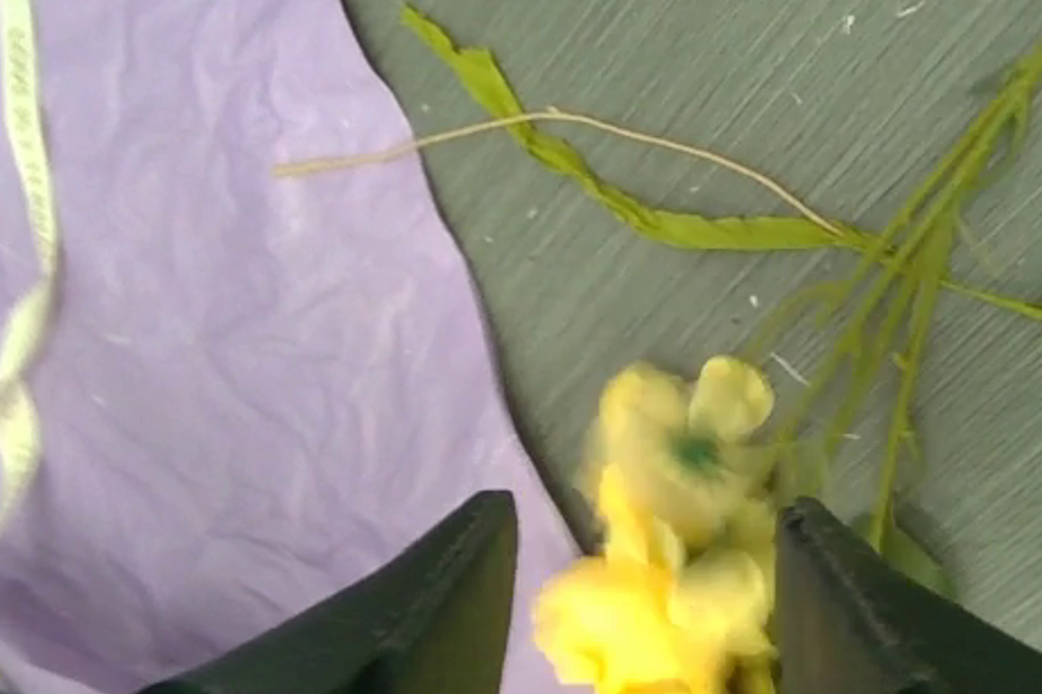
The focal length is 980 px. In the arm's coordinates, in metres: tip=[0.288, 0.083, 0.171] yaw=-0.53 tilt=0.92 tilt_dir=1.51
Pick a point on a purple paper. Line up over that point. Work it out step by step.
Purple paper: pixel (267, 383)
Where the gripper would land: (925, 423)
Offset right in the image ≈ -0.280 m
Offset up in the image ≈ 0.003 m
Image right, in the arm's axes = (cos(yaw), sin(yaw)) = (cos(-0.53), sin(-0.53)) = (0.863, -0.506)
Image up, in the arm's axes = (-sin(yaw), cos(yaw)) = (0.506, 0.863)
Move = offset right × image right + offset up × image up = -0.280 × (0.863, -0.506) + 0.003 × (0.506, 0.863) = (-0.240, 0.144) m
Target = tip + move = (0.288, 0.083) + (-0.240, 0.144) = (0.048, 0.227) m
Distance to move = √((-0.240)² + 0.144²) = 0.280 m
Already lined up (within 0.02 m)? 0.280 ≥ 0.02, so no
